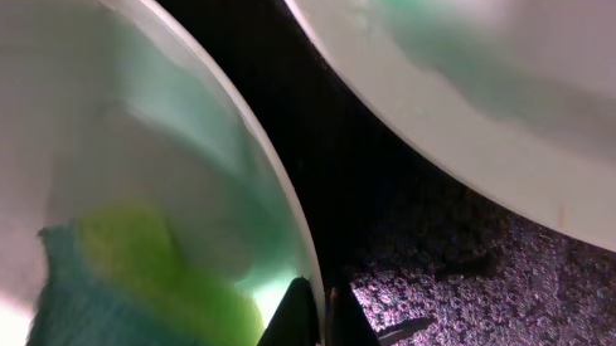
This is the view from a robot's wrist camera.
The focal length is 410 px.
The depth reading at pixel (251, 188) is 9.9cm.
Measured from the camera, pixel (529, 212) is 8.0cm away.
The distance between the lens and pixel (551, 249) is 9.3cm.
